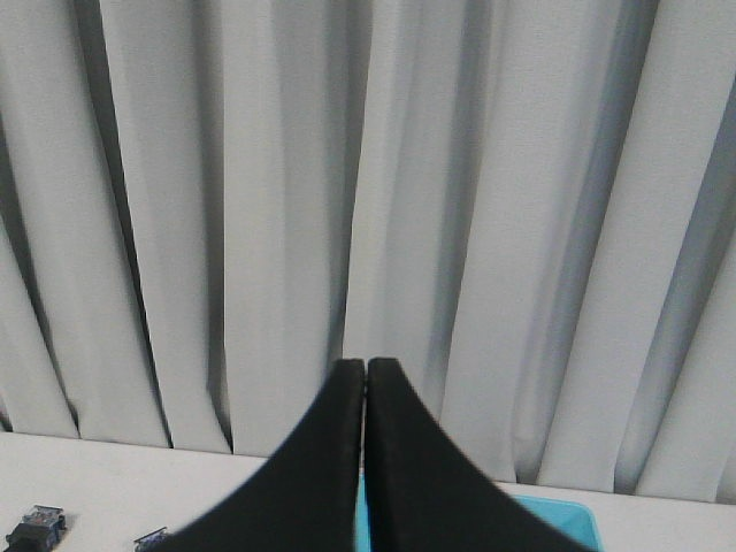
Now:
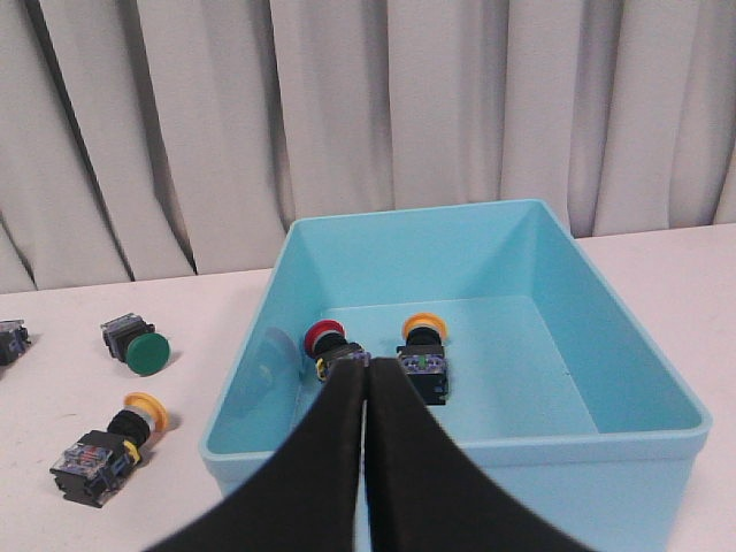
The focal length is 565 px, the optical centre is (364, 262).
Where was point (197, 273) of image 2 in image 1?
[233, 453]
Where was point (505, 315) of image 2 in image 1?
out of view
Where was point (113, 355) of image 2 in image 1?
out of view
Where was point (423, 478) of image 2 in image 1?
on the gripper
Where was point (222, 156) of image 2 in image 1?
[277, 368]
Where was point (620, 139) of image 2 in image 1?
[680, 418]
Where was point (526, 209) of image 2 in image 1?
[572, 513]
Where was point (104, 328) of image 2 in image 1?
[137, 543]
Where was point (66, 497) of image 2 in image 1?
out of view
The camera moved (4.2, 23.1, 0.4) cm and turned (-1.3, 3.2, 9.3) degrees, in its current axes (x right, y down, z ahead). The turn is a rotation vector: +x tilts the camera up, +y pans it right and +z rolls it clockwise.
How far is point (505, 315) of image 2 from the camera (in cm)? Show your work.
Match in image 1: out of view, so can't triangulate
Estimated depth ≈ 54.0 cm
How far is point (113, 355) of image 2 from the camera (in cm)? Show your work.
Match in image 1: out of view, so can't triangulate
Estimated depth ≈ 54.5 cm
